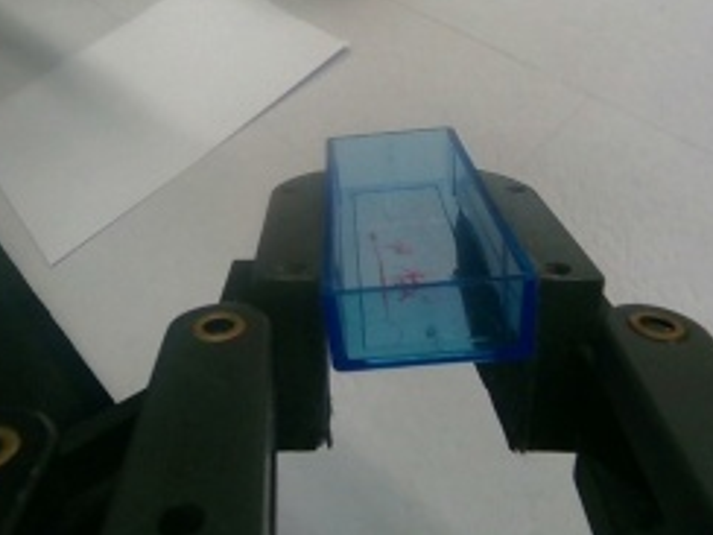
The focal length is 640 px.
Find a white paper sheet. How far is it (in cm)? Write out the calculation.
Pixel: (106, 127)
Opposite edges: (9, 196), (269, 7)
Size in pixels = √((269 - 9)² + (196 - 7)²) = 321 px
Physical size ≈ 14.7 cm
Distance = focal length · physical size / size in pixels = 640 · 14.7 / 321 = 29.3 cm
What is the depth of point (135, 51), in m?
0.310
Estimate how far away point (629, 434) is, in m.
0.061
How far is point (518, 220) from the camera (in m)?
0.086
